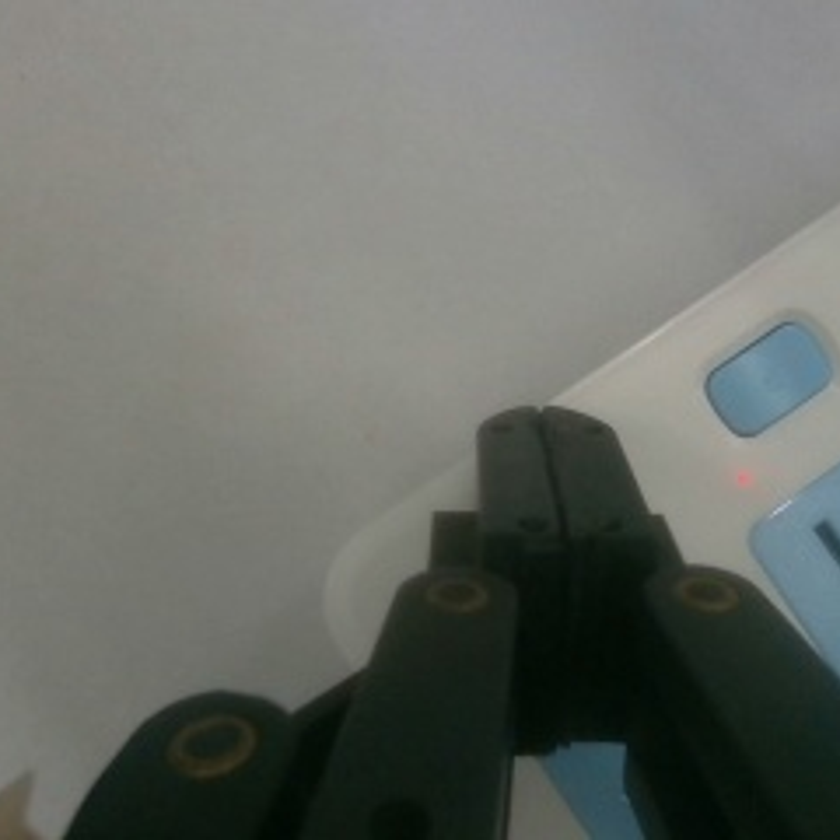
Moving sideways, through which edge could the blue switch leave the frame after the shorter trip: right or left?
right
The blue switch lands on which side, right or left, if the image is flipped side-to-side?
left
